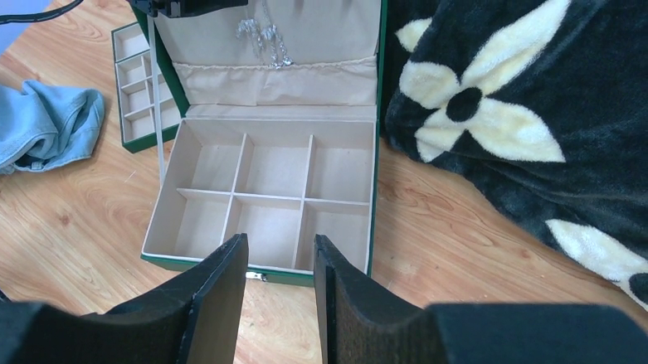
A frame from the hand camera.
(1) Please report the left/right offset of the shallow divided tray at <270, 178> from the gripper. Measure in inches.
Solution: For the shallow divided tray at <270, 178>: 0.8 inches to the left.
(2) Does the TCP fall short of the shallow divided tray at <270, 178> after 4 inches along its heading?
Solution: yes
